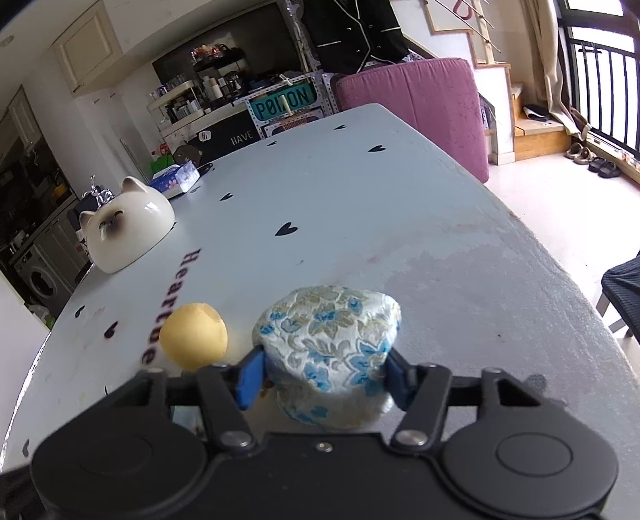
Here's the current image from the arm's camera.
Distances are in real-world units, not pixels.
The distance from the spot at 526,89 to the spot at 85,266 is 352cm.
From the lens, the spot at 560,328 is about 13cm away.
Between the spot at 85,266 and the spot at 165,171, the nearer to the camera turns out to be the spot at 165,171.
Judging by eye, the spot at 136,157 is 184cm from the camera.
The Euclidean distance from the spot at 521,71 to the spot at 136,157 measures 301cm.
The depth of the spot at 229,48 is 148cm.
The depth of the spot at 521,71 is 160cm.
